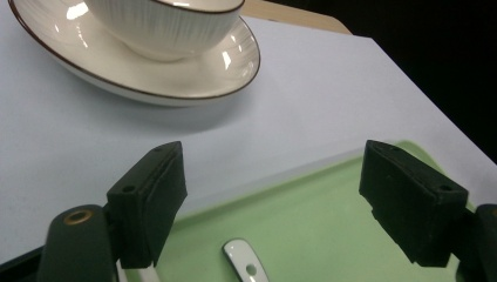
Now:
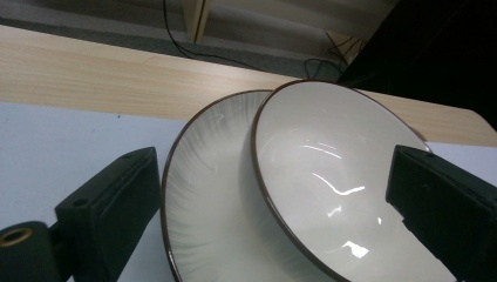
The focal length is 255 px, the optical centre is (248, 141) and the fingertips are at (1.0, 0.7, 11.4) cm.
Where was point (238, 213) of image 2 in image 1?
[102, 30]
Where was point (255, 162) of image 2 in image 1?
out of view
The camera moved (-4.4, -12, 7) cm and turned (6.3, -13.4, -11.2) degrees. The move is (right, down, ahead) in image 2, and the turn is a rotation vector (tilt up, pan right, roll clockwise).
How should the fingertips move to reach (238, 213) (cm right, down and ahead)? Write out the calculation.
Match in image 1: (102, 30)
Lens distortion: small
Corrected for the turn = (102, 30) rotated by (-6.3, 13.4, 11.2) degrees = (195, 52)
Shift in y = 52 - 213 = -161 px
Pixels from centre = 52 - 141 = -89 px
Depth = (focal length * move down - pixels from centre * move ahead) / shift = (255 * (-12) - (-89) * 7) / (-161) = (-3060 - (-623)) / (-161) = -2437 / (-161) = 15.1 cm
Right of the camera = (x - centre x) * depth / focal length = (238 - 248) * 15.1 / 255 = -0.6 cm
Down from the camera = (y - centre y) * depth / focal length = (213 - 141) * 15.1 / 255 = 4.3 cm
From the fingertips = (right, down, depth) - fingertips = (-0.6, 4.3, 15.1) - (1.0, 0.7, 11.4) = (-1.6, 3.6, 3.7) cm
Is that point where the fingertips would close? no
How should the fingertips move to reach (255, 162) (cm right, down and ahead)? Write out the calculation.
Match in image 1: out of view, so can't triangulate
Estimated depth ~ 10.2 cm
Right of the camera = (x - centre x) * depth / focal length = (255 - 248) * 10.2 / 255 = 0.3 cm
Down from the camera = (y - centre y) * depth / focal length = (162 - 141) * 10.2 / 255 = 0.8 cm
From the fingertips = (right, down, depth) - fingertips = (0.3, 0.8, 10.2) - (1.0, 0.7, 11.4) = (-0.7, 0.1, -1.2) cm
Is that point where the fingertips would close? yes
